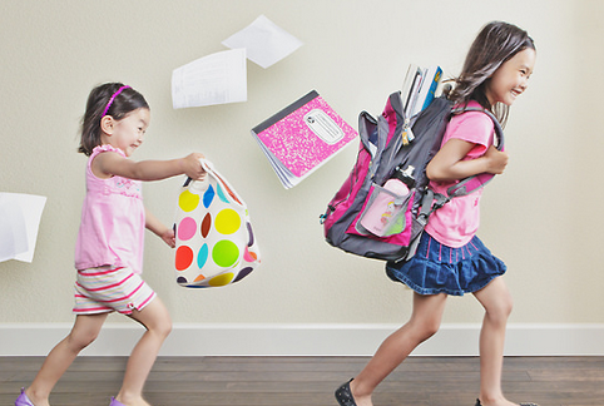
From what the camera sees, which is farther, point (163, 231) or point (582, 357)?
point (582, 357)

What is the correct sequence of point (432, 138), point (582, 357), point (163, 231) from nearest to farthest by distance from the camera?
point (432, 138)
point (163, 231)
point (582, 357)

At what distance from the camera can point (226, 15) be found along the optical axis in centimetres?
237

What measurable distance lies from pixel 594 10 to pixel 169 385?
1.97 m

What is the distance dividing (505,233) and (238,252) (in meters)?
1.20

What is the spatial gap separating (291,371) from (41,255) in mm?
1057

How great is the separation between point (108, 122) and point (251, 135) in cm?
71

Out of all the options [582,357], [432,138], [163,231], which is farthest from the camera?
[582,357]

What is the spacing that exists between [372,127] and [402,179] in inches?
6.8

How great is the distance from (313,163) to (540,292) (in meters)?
0.96

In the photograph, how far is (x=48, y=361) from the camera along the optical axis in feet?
5.64

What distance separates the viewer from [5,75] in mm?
2434

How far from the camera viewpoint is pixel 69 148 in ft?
7.95

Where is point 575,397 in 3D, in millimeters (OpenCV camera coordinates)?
(785, 558, 1806)

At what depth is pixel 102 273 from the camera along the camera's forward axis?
66.9 inches

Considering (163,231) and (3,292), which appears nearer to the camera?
(163,231)

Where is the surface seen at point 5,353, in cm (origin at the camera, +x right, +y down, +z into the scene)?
(-112, 57, 242)

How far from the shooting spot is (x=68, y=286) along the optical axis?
7.94 feet

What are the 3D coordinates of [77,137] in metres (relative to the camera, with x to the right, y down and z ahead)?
(-0.85, -0.25, 2.41)

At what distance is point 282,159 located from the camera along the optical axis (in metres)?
2.24

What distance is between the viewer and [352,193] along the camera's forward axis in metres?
1.55

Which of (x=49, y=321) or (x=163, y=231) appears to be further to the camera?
(x=49, y=321)

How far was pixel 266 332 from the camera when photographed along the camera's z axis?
2.37 meters
